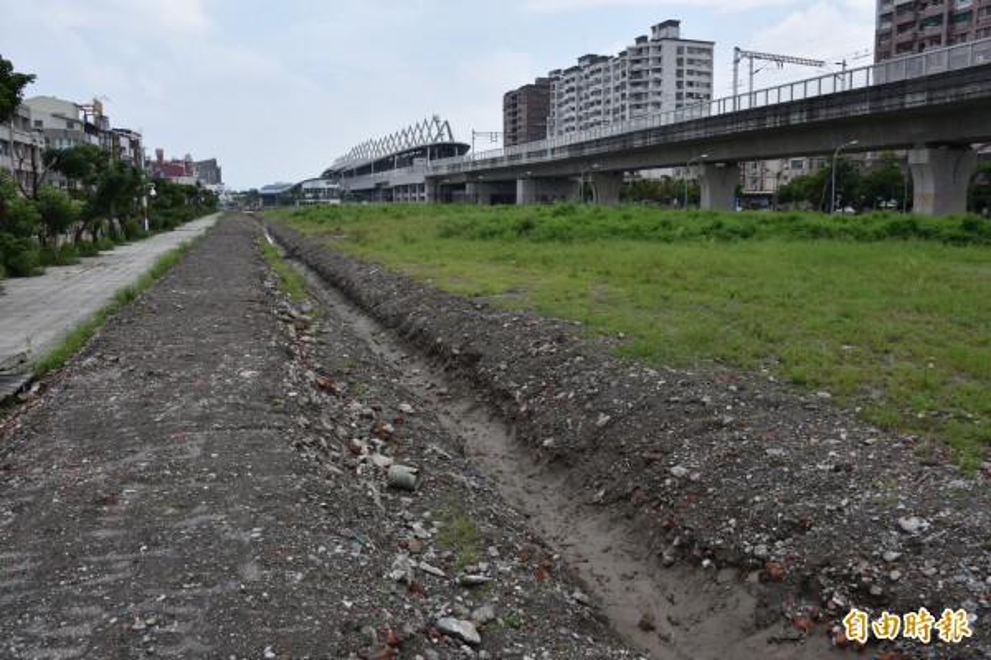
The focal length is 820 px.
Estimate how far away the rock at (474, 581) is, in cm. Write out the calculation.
Opposite edges: (457, 581), (492, 581)
Real size ≈ 29.1 cm
Size in the image = 492 - 457 = 35 px
Distance = focal length * real size / size in the image = 820 * 29.1 / 35 = 681.8 cm
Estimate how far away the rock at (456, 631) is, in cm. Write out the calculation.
Opposite edges: (436, 620), (481, 639)
Real size ≈ 34.8 cm
Size in the image = sqrt((481 - 436)^2 + (639 - 620)^2) = 49 px
Distance = focal length * real size / size in the image = 820 * 34.8 / 49 = 582.4 cm
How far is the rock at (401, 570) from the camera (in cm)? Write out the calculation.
Opposite edges: (401, 553), (401, 583)
Real size ≈ 23.3 cm
Size in the image = 583 - 553 = 30 px
Distance = focal length * real size / size in the image = 820 * 23.3 / 30 = 636.9 cm
